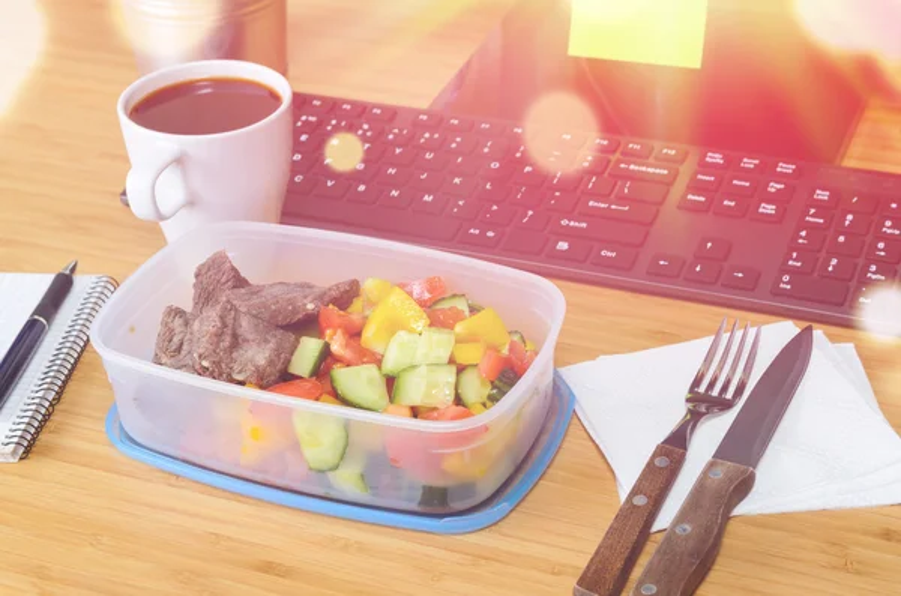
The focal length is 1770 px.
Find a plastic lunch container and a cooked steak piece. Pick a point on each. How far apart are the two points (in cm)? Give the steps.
Plastic lunch container: pixel (268, 416), depth: about 78.2 cm
Cooked steak piece: pixel (292, 301), depth: about 83.5 cm
Gap across the image: about 5.1 cm
Depth gap = 83.5 - 78.2 = 5.3 cm
Total distance = sqrt(gap across the image^2 + depth gap^2) = sqrt(5.1^2 + 5.3^2) = 7.4 cm
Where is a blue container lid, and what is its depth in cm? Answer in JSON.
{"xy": [382, 515], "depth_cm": 79.0}
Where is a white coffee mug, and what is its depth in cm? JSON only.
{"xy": [207, 158], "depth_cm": 90.9}
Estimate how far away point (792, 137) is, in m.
1.066
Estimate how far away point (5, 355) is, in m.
0.875
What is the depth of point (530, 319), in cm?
86.1
